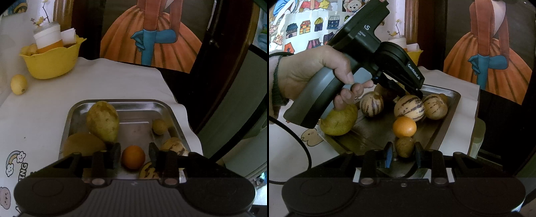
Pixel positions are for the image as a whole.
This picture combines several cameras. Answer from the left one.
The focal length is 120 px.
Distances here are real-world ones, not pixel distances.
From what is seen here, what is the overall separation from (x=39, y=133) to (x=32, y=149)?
0.034 metres

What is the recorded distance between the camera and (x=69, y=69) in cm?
31.5

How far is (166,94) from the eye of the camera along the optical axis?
0.336 m

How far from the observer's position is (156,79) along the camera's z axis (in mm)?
386

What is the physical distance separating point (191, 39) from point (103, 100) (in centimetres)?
67.6

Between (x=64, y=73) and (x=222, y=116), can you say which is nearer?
(x=64, y=73)

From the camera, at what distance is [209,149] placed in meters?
0.731

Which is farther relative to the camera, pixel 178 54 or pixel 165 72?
pixel 165 72

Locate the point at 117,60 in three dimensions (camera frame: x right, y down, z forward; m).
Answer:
(-0.094, -0.318, 0.658)

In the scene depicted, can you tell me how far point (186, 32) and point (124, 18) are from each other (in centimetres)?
35.8

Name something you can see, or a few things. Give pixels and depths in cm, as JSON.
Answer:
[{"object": "small brown fruit", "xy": [159, 126], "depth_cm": 20.6}, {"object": "yellow bowl", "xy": [51, 61], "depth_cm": 23.6}, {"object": "orange", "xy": [133, 159], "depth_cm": 15.5}, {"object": "metal tray", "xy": [172, 115], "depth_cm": 23.7}, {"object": "big yellow-green mango", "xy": [103, 123], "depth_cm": 16.5}, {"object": "flat yellow fruit", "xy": [83, 145], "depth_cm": 13.5}]

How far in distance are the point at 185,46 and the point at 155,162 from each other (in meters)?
0.743

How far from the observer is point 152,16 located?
481 millimetres

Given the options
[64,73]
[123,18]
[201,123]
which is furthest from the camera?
[201,123]

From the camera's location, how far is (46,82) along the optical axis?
0.919 ft

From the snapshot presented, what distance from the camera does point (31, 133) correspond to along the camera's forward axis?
6.59 inches

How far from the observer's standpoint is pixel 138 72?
40.2cm

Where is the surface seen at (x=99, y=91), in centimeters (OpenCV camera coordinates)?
(-8.5, -6.0, 29.0)
